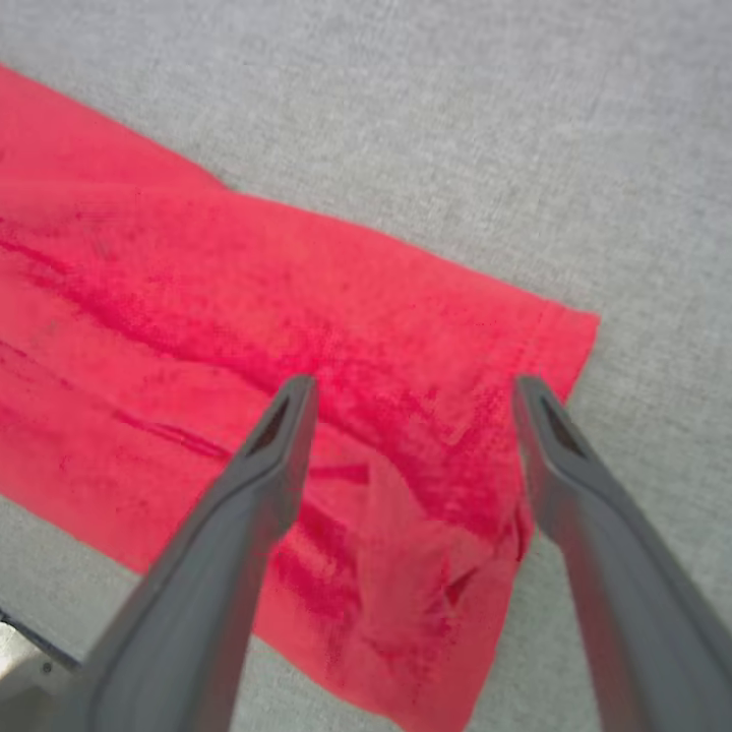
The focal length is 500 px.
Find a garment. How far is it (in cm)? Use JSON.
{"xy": [67, 306], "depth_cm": 17.7}
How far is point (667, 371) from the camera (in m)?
0.16
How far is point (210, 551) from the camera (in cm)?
6.8
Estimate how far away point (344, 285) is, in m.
0.16
